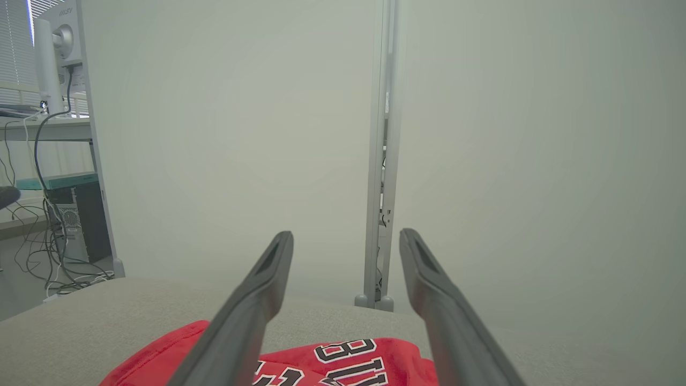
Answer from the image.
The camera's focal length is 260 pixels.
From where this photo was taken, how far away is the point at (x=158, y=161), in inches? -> 34.0 in
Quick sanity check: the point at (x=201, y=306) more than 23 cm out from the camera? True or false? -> true
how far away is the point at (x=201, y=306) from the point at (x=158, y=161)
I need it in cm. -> 62.3 cm
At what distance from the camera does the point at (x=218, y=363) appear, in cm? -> 5.7 cm
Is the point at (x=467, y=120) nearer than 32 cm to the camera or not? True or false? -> false
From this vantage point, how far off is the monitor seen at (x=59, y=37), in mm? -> 925 mm
